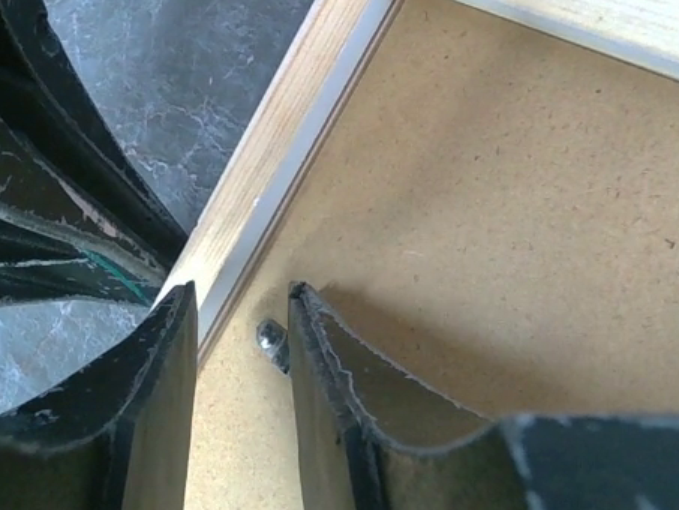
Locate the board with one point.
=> (546, 207)
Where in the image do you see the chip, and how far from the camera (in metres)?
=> I can't find the chip in this picture.
